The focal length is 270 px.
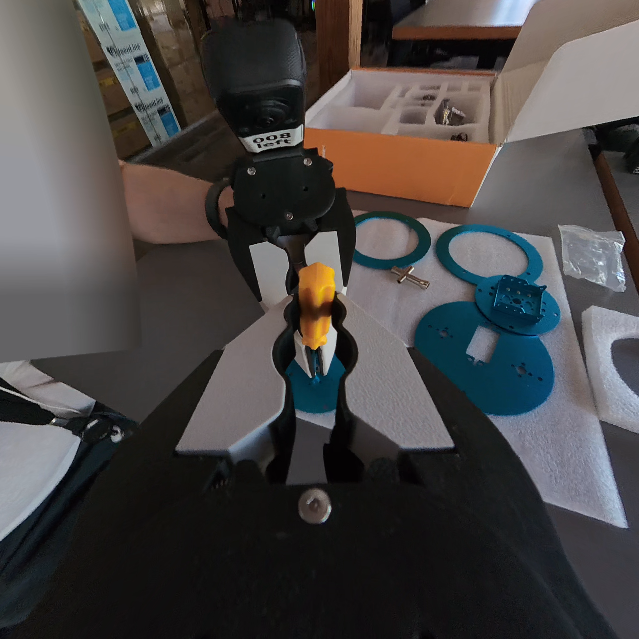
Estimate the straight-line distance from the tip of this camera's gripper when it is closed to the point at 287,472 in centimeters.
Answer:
14.3

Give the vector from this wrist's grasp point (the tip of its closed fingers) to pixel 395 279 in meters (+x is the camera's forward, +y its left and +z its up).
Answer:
(0.165, -0.091, 0.035)

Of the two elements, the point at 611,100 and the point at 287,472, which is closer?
the point at 287,472

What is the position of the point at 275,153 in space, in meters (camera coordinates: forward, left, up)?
(0.189, 0.031, 0.117)

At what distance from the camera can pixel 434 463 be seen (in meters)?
0.061

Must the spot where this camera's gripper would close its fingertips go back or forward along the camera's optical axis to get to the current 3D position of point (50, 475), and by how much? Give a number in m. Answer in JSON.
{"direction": "forward", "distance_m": 0.157}

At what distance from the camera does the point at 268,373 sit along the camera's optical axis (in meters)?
0.085

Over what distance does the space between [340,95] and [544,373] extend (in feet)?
1.923

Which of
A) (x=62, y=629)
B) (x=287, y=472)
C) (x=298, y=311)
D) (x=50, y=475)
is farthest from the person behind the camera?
(x=50, y=475)

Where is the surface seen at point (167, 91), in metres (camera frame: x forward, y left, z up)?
(2.441, 1.380, 2.080)

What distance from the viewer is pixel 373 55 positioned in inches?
145.94

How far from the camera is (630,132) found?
50.4 cm

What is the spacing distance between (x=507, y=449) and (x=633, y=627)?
0.710 feet

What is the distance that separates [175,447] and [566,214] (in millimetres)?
528

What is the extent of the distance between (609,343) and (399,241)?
0.232 m

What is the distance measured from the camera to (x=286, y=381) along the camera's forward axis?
82 mm

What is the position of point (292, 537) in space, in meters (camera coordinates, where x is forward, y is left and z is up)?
(0.046, 0.005, -0.038)

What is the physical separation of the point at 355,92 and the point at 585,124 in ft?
1.495

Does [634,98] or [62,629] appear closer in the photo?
[62,629]

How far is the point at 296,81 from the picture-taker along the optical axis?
115 millimetres

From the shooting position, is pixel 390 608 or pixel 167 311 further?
pixel 167 311

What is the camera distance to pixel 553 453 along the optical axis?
0.203 meters

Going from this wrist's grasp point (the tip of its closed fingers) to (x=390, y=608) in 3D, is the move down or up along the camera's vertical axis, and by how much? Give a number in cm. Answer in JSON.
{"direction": "down", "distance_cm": 5.5}

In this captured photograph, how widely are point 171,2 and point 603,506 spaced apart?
147.48 inches

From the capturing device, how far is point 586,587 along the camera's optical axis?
0.534 ft

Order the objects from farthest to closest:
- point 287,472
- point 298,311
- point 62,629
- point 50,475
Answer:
point 50,475 → point 287,472 → point 298,311 → point 62,629

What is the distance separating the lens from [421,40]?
114.4cm
